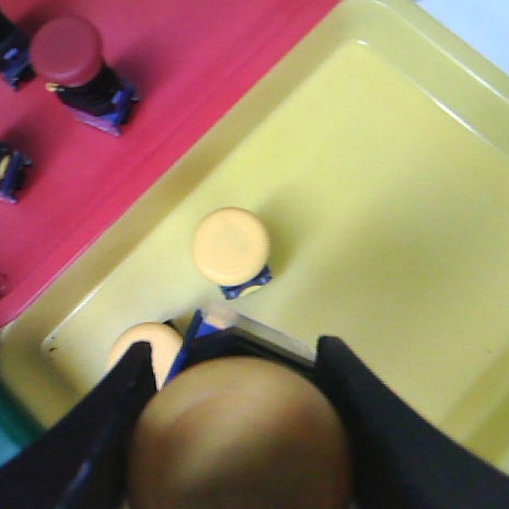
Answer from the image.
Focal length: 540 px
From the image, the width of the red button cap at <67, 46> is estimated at 1.4 inches.
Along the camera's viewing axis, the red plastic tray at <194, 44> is 14.3 inches out.
